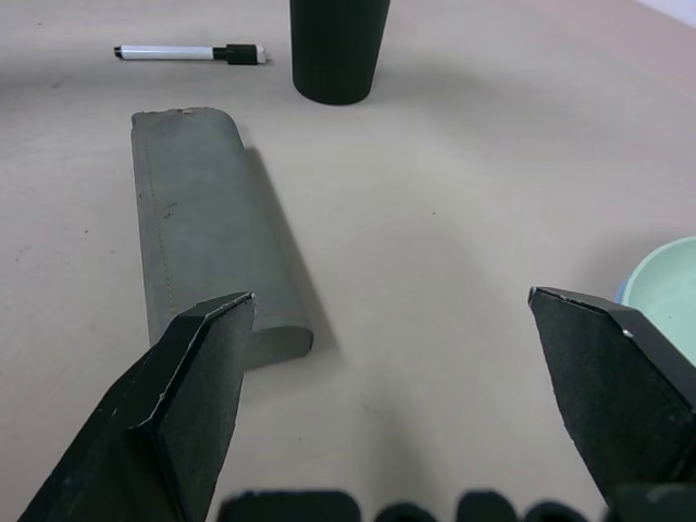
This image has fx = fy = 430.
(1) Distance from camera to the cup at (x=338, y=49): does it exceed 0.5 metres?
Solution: no
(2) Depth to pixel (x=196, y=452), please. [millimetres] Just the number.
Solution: 70
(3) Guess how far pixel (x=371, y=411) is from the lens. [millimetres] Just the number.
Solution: 167
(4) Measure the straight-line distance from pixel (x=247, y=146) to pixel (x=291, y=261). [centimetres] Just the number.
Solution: 9
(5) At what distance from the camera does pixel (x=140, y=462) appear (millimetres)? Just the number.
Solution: 59
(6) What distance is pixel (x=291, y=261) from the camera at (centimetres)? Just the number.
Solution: 21
